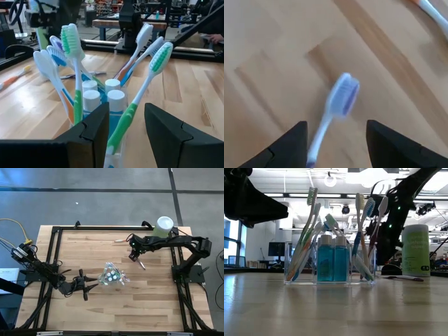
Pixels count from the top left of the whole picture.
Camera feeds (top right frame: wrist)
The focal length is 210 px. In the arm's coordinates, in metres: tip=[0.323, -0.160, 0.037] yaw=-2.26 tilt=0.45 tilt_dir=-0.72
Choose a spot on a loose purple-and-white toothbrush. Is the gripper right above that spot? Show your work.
Loose purple-and-white toothbrush: at (339, 99)
Spot straight below the gripper: (334, 123)
Gap right in the image: about 0.002 m
Gap up in the image: about 0.018 m
Image right, in the arm's axes = (cos(yaw), sin(yaw)) = (cos(-2.26), sin(-2.26)) = (-0.636, -0.772)
Image up, in the arm's axes = (-sin(yaw), cos(yaw)) = (0.772, -0.636)
Move = gap right * image right + gap up * image up = 0.002 * (-0.636, -0.772) + 0.018 * (0.772, -0.636) = (0.013, -0.013) m
Goal = tip + move = (0.323, -0.160) + (0.013, -0.013) = (0.336, -0.173) m
Distance to move = sqrt(0.013^2 + (-0.013)^2) = 0.018 m
Lined up (within 0.02 m)? 0.018 < 0.02, so yes
